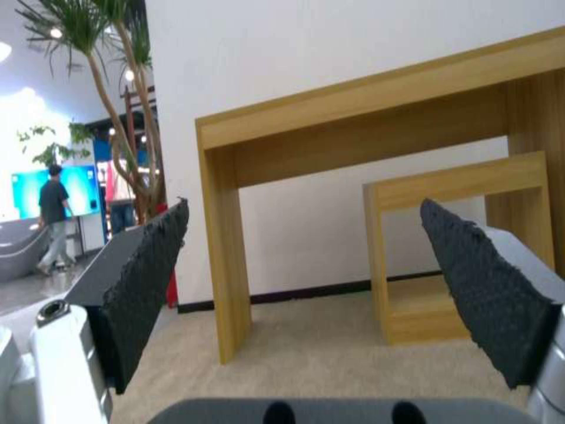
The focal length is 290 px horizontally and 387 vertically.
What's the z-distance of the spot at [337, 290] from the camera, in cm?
166.1 cm

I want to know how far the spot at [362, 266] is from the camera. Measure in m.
1.644 m

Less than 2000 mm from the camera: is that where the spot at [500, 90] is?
Yes

